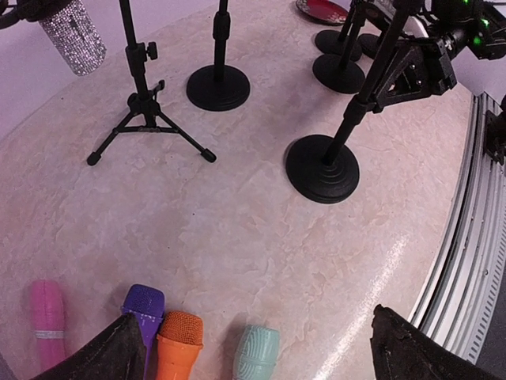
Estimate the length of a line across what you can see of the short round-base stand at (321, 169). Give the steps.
True size ≈ 11.1 cm
Endpoints: (290, 148), (353, 190)
Size in pixels = √((353 − 290)² + (190 − 148)²) = 76 px
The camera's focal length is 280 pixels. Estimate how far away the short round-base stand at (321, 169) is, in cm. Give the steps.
Distance from the camera = focal length × true size / size in pixels = 280 × 11.1 / 76 = 40.9 cm
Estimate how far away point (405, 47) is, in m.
0.249
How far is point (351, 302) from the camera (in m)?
0.322
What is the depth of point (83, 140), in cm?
38.7
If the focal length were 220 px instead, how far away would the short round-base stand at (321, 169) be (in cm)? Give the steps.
Distance from the camera = focal length × true size / size in pixels = 220 × 11.1 / 76 = 32.1 cm
